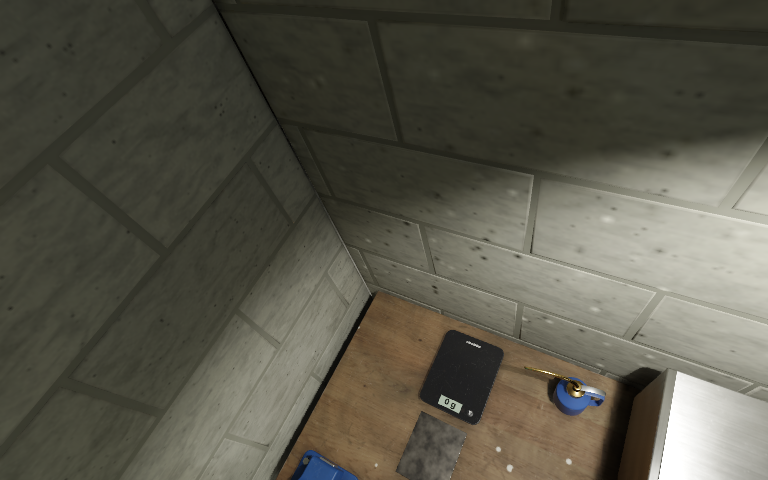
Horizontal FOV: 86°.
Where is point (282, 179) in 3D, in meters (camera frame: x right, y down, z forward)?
(-0.214, -0.128, 0.878)

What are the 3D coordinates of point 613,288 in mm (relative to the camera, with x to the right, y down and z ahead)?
(417, 88, 755)

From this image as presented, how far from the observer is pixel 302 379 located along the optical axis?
1190mm

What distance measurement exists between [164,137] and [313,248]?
489 millimetres

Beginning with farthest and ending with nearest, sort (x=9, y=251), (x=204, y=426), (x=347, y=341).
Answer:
1. (x=347, y=341)
2. (x=204, y=426)
3. (x=9, y=251)

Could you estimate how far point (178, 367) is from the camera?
772 mm

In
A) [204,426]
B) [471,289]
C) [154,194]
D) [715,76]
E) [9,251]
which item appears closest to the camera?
[715,76]

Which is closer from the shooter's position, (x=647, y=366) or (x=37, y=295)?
(x=37, y=295)

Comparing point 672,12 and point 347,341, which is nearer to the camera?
point 672,12

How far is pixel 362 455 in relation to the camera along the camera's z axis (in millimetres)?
1094

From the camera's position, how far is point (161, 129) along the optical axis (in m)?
0.616

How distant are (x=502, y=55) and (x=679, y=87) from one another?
0.183m

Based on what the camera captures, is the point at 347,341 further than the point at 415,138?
Yes

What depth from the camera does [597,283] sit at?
0.765 m

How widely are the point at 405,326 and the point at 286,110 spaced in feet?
2.453

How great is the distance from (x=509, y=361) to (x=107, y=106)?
3.476 feet

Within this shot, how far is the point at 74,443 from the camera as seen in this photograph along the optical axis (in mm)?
633

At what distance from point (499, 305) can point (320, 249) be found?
476 millimetres

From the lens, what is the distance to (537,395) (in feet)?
3.555

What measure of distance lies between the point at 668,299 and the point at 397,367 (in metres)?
0.718

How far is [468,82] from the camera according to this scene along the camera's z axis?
53.5cm

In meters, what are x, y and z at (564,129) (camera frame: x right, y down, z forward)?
(0.228, -0.140, 0.526)

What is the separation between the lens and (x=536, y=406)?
107.0 centimetres
